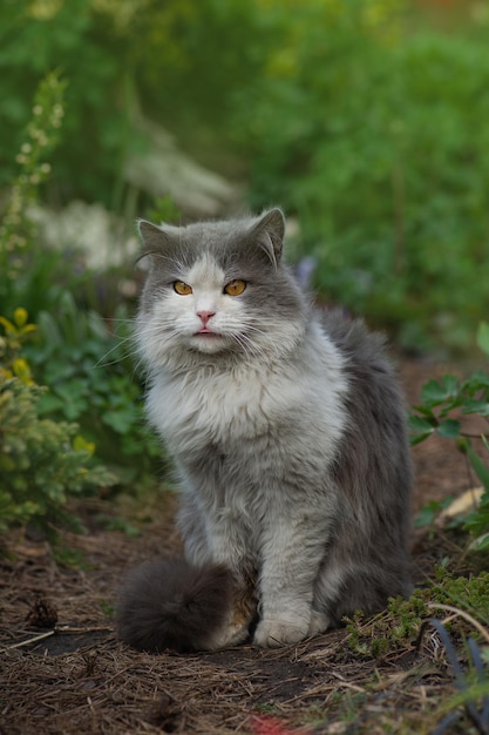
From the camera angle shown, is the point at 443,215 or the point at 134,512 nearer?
the point at 134,512

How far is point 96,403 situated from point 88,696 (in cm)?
193

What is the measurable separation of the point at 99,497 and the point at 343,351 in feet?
5.68

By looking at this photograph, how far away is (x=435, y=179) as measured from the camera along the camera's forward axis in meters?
7.50

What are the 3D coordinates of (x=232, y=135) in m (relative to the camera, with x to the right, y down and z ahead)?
(-0.11, -2.14, 8.28)

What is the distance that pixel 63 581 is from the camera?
3576mm

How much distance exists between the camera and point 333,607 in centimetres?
296

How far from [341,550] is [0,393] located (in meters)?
1.19

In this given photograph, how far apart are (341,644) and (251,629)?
415mm

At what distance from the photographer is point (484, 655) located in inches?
78.9

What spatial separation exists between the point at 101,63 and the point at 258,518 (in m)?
5.14

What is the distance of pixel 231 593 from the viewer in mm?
2881

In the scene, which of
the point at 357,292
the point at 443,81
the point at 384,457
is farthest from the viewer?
the point at 443,81

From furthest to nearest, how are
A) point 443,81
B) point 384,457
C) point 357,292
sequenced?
point 443,81, point 357,292, point 384,457

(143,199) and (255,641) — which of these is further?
(143,199)

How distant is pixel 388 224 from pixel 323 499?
4949 mm

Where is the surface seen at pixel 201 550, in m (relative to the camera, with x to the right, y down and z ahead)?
(-0.15, 0.63, 3.09)

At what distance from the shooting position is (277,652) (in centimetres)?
275

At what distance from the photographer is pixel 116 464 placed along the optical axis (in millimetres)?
4336

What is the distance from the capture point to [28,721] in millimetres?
2223

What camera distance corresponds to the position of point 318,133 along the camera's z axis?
773cm

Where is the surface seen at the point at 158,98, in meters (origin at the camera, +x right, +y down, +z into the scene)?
(-0.80, -2.52, 8.38)

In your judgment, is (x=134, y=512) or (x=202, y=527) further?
(x=134, y=512)
